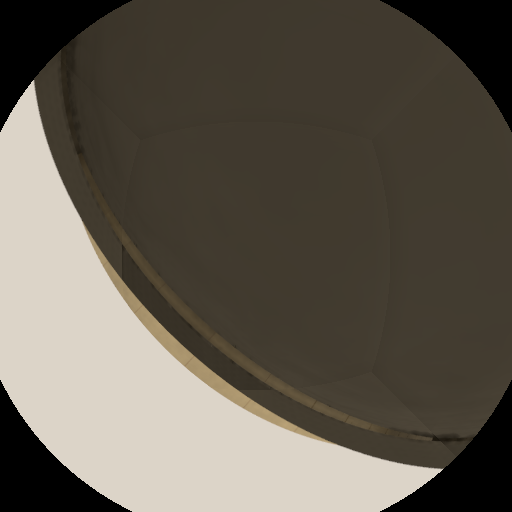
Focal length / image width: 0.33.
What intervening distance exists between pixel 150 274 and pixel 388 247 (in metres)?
1.608

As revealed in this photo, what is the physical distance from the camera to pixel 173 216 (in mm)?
264

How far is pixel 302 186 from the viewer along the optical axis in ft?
0.330

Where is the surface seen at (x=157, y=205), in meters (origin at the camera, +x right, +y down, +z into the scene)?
(-0.190, -0.098, 0.284)

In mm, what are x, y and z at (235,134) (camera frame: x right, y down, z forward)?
(-15, -87, 100)

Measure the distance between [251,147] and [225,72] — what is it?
6.2 centimetres

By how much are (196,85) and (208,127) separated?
4.1cm

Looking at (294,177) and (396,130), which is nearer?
(396,130)

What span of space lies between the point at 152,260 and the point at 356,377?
45.08 inches

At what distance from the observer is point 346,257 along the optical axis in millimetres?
113

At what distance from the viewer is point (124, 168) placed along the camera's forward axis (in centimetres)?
29.4

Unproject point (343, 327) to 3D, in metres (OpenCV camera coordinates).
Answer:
(0.102, 0.083, 0.170)

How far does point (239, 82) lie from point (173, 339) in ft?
4.833

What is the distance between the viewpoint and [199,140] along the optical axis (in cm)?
12.2

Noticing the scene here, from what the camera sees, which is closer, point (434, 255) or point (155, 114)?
point (434, 255)

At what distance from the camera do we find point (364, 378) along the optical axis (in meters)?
0.231

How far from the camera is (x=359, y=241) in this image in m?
0.098

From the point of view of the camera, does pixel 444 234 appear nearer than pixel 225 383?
Yes

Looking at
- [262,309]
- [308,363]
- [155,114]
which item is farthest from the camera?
[308,363]

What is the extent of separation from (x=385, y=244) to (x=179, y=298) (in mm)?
1469

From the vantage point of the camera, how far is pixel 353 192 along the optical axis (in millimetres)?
82

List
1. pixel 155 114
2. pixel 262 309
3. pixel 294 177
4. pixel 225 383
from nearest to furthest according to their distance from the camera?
1. pixel 294 177
2. pixel 155 114
3. pixel 262 309
4. pixel 225 383

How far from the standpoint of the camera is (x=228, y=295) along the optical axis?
34.5 centimetres
